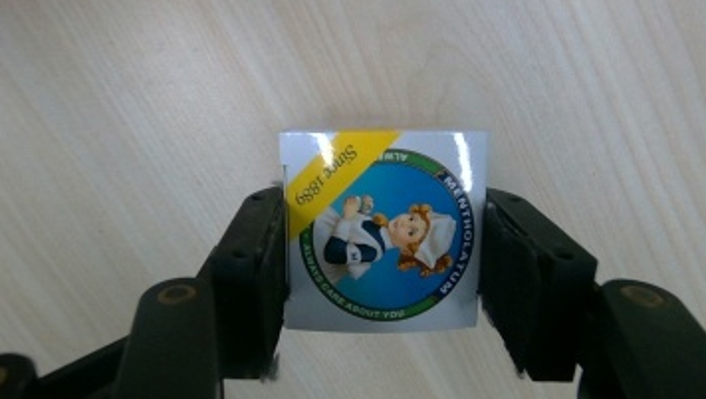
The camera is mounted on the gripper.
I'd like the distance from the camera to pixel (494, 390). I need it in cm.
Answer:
around 20.3 cm
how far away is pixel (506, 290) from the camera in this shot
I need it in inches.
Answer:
around 3.4 in
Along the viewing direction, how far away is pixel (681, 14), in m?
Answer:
around 0.166 m
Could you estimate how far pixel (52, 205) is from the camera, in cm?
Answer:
around 17.5 cm
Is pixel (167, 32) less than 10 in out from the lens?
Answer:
yes
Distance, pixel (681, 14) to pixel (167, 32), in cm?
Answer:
around 19.7 cm
